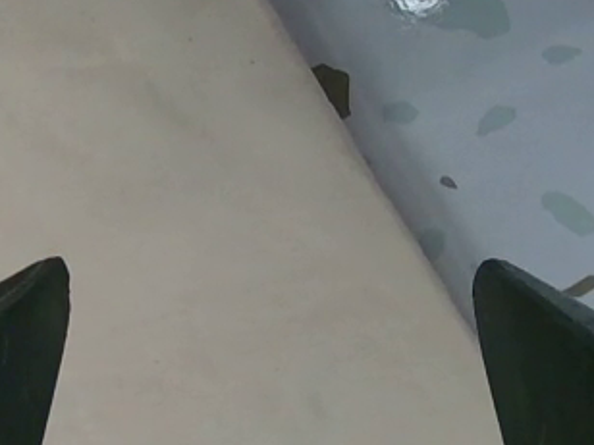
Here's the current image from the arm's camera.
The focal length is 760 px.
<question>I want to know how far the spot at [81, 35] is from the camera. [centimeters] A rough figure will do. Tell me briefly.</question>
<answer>I'd estimate 19 centimeters.</answer>
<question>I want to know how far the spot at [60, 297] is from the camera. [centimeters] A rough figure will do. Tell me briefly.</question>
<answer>I'd estimate 14 centimeters.</answer>
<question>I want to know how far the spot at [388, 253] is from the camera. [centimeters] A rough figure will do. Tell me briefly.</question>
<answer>I'd estimate 22 centimeters.</answer>
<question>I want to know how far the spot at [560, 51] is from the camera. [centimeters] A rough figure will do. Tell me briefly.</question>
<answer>I'd estimate 18 centimeters.</answer>
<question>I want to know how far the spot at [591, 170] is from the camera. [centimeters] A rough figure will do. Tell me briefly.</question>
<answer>I'd estimate 20 centimeters.</answer>
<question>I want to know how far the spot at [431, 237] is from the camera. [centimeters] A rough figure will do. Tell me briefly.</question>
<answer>I'd estimate 22 centimeters.</answer>
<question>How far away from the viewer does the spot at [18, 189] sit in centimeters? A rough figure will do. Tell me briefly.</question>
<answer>The spot at [18, 189] sits about 23 centimeters away.</answer>
